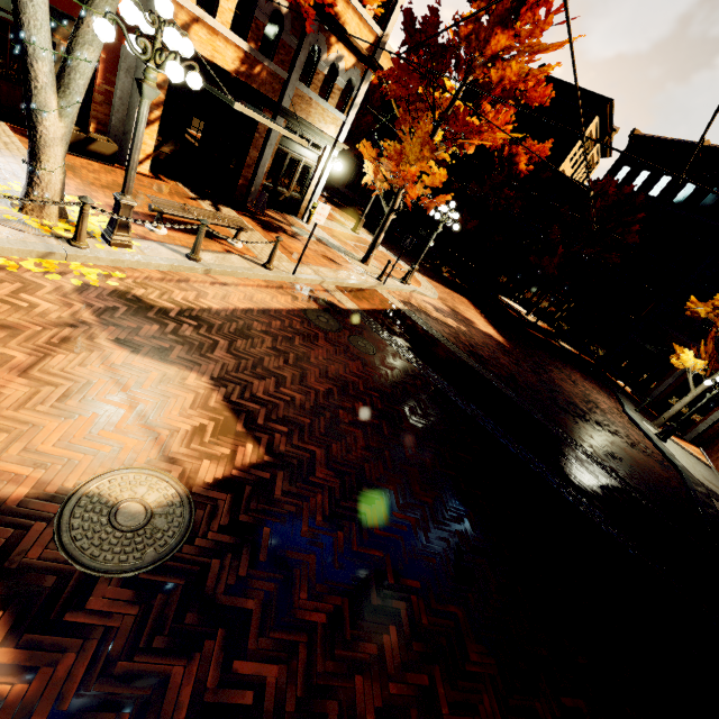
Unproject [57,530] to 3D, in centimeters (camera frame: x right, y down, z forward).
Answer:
(-239, 136, 284)

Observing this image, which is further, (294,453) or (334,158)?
(334,158)

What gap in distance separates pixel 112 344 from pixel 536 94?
13860 millimetres

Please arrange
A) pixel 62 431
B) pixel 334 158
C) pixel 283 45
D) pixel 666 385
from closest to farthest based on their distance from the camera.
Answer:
1. pixel 62 431
2. pixel 283 45
3. pixel 334 158
4. pixel 666 385

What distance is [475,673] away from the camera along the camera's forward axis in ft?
11.8

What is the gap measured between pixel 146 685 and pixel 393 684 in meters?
1.99

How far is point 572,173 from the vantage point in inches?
1259

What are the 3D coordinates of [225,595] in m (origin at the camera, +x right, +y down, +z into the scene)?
(-1.14, 2.01, 3.06)

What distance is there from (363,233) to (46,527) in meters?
20.2

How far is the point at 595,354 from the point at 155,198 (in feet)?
92.3

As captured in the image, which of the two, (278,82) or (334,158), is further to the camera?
(334,158)

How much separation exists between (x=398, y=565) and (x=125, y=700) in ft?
8.83

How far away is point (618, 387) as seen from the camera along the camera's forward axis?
2234cm

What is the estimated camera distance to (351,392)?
6.65 meters

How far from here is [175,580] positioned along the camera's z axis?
9.77 feet

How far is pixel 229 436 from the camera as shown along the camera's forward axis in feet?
14.6

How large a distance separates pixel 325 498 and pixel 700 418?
2394 cm

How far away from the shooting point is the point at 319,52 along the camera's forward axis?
38.3 feet

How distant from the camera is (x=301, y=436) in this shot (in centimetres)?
508

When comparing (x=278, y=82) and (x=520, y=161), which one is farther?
(x=520, y=161)

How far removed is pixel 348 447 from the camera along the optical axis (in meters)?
5.38

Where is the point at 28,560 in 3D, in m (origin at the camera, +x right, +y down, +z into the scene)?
(-2.42, 1.47, 2.63)

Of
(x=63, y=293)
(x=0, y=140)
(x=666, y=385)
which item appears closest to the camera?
(x=63, y=293)
